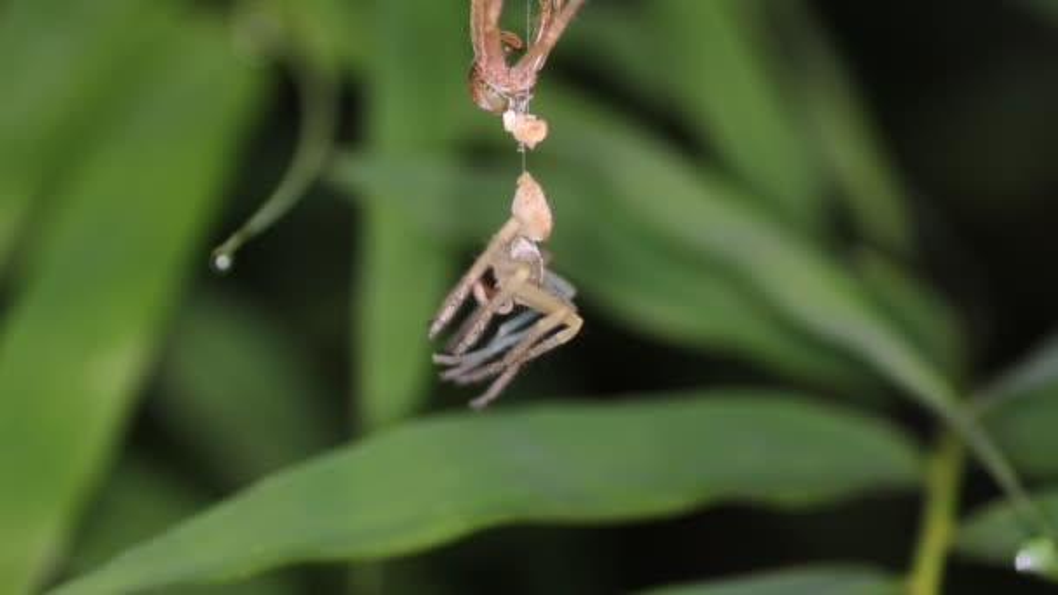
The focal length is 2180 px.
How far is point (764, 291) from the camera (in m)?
0.180
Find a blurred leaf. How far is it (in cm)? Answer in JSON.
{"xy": [590, 260], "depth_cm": 18.0}
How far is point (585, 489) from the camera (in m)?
0.149
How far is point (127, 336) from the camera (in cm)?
16.6
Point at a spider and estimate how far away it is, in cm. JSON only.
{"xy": [505, 296], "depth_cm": 13.3}
